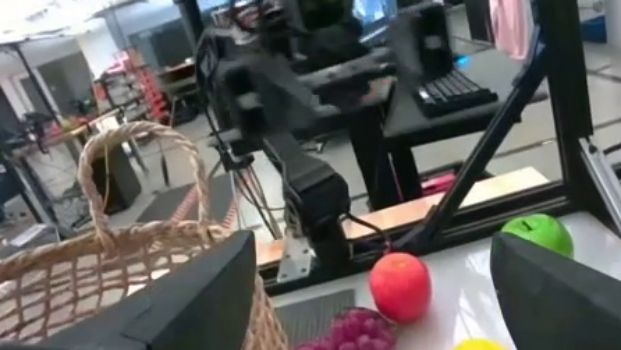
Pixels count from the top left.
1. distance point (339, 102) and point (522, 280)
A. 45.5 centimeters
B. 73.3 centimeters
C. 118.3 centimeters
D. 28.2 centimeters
D.
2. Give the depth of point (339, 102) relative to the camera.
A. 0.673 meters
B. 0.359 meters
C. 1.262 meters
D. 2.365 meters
B.
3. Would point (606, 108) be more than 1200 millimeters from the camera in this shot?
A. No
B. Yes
B.
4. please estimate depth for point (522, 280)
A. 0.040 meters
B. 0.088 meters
B.
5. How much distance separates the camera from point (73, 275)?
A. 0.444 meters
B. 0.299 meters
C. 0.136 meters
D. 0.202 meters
A.
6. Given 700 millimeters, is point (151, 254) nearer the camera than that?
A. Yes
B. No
A.
